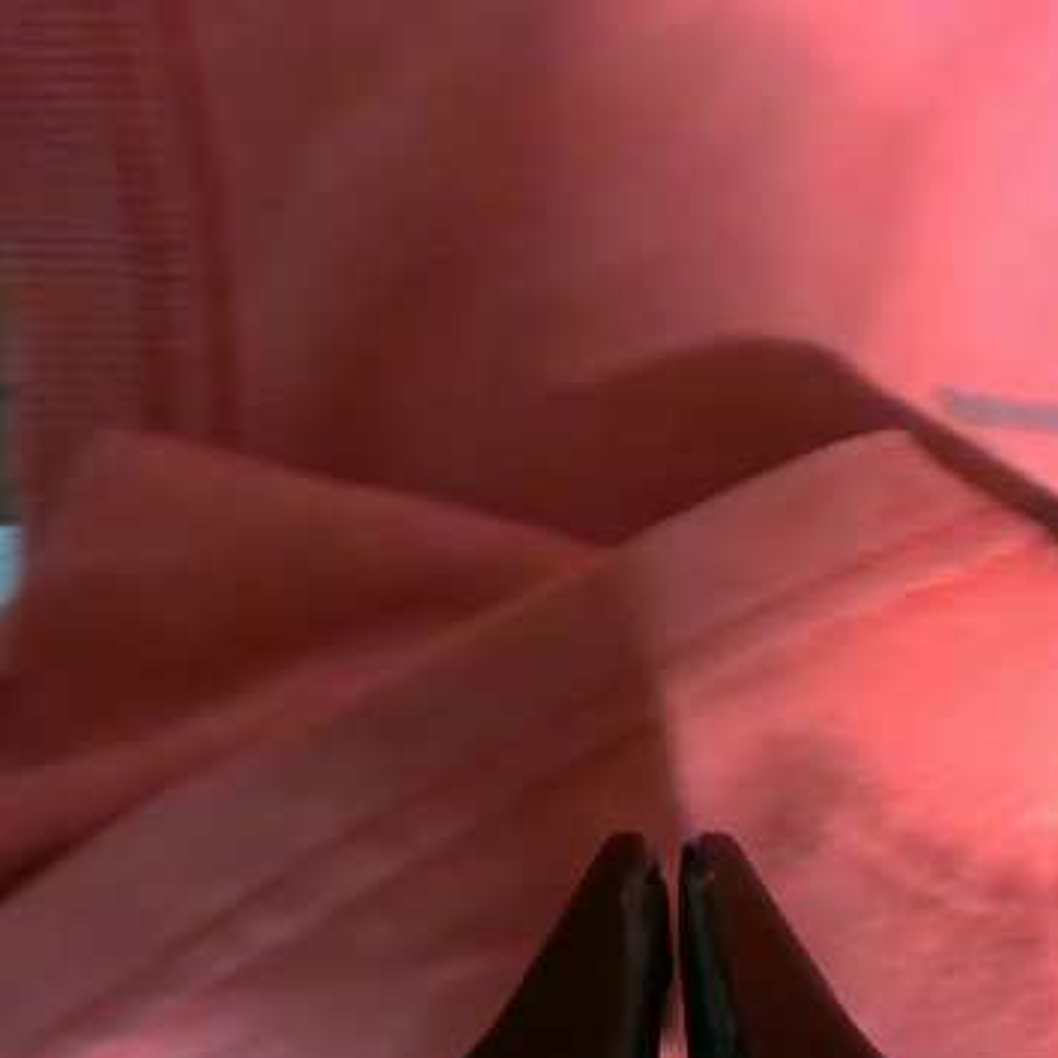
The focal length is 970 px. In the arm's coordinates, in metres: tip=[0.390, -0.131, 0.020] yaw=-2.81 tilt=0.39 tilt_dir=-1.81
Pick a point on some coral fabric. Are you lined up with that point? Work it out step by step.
Coral fabric: pixel (530, 267)
Going straight down, the gripper lands at: (635, 817)
Offset right in the image ≈ -0.010 m
Offset up in the image ≈ 0.062 m
Image right, in the arm's axes = (cos(yaw), sin(yaw)) = (cos(-2.81), sin(-2.81)) = (-0.946, -0.326)
Image up, in the arm's axes = (-sin(yaw), cos(yaw)) = (0.326, -0.946)
Move = offset right × image right + offset up × image up = -0.010 × (-0.946, -0.326) + 0.062 × (0.326, -0.946) = (0.030, -0.055) m
Goal = tip + move = (0.390, -0.131) + (0.030, -0.055) = (0.420, -0.186) m
Distance to move = √(0.030² + (-0.055)²) = 0.063 m
Lined up (within 0.02 m)? 0.063 ≥ 0.02, so no
